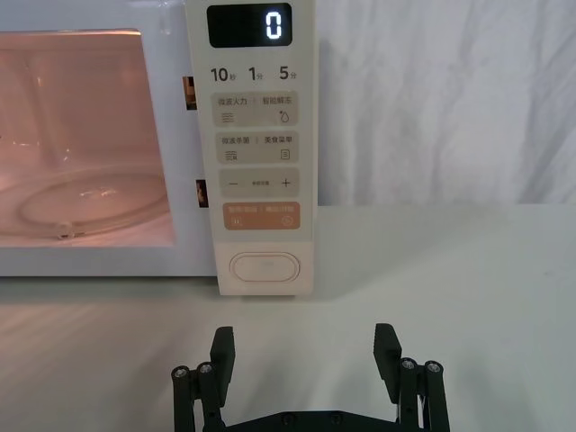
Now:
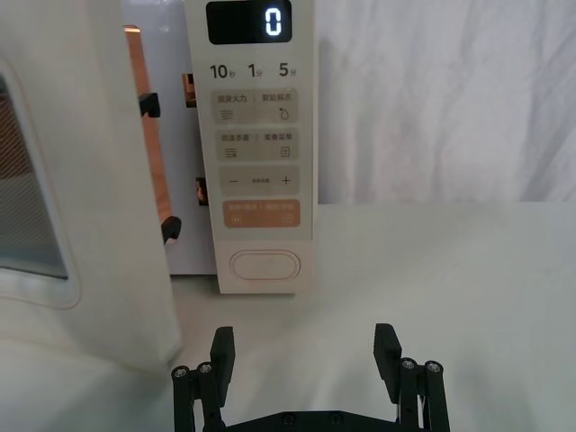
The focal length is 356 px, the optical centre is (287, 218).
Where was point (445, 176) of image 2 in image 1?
[444, 178]
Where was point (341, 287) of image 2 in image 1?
[341, 289]
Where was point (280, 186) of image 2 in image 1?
[280, 189]
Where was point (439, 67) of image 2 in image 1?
[439, 69]
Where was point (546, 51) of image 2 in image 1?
[545, 54]
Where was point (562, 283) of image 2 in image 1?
[561, 285]
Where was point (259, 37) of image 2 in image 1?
[260, 40]
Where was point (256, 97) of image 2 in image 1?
[256, 100]
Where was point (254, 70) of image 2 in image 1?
[254, 73]
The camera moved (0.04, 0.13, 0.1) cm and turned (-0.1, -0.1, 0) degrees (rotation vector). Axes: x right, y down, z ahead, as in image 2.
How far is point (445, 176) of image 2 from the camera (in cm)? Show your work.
Same point in image 1: (444, 178)
Lens distortion: small
Without the rotation = (444, 178) rotated by (0.1, 0.1, 0) degrees = (445, 177)
Disparity in y = 177 − 176 = 1 px, too small to triangulate
Estimated depth ≈ 58.7 cm
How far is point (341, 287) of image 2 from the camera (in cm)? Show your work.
Same point in image 1: (341, 289)
Lens distortion: small
Without the rotation = (341, 289) rotated by (0.1, 0.1, 0) degrees = (342, 288)
Disparity in x = 342 − 341 = 1 px, too small to triangulate
Estimated depth ≈ 33.5 cm
